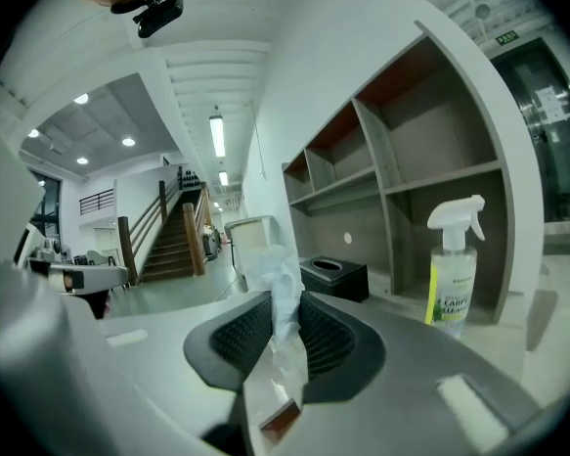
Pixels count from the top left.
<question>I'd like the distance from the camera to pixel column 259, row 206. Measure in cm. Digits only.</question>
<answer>239.7</answer>
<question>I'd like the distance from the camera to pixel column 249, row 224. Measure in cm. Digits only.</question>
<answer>126.2</answer>
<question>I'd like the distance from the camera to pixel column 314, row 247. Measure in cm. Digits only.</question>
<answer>88.4</answer>
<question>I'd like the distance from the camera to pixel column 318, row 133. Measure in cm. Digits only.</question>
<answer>47.3</answer>
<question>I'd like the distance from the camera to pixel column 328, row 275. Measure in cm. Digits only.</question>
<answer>33.5</answer>
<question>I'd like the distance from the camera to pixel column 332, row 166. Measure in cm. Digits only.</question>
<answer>60.8</answer>
